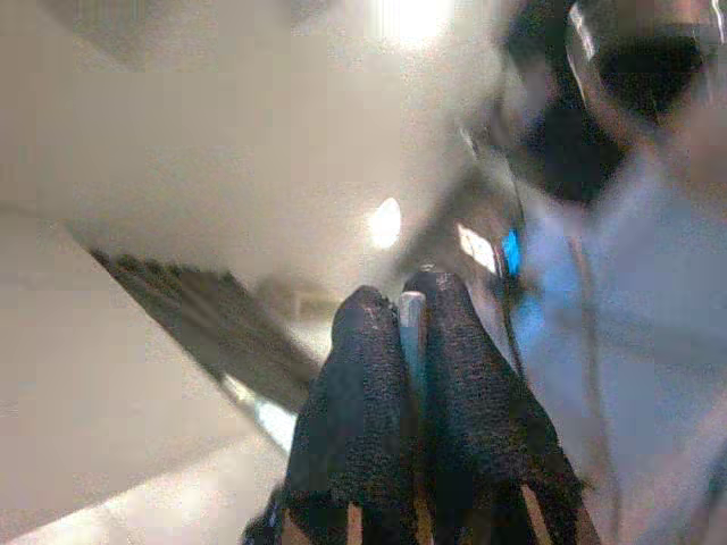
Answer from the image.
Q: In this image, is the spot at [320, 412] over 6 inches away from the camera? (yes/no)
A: no
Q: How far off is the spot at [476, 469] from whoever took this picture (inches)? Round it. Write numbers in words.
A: two inches
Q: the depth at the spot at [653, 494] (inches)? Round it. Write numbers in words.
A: seventeen inches
